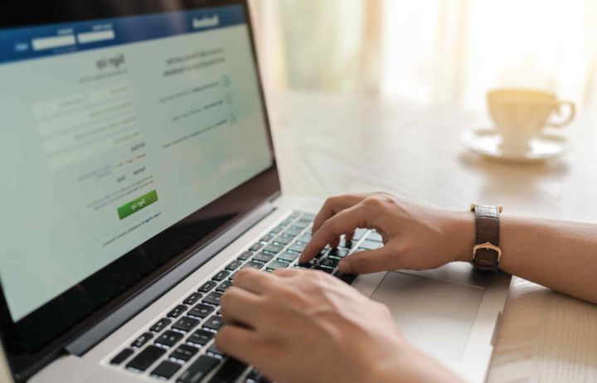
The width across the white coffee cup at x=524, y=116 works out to 3.7 in.
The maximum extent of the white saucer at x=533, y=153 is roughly 5.0 in.
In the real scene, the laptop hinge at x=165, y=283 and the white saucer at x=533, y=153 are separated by 19.4 in, point to point.
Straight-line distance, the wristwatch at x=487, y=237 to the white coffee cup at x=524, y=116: 11.8 in.
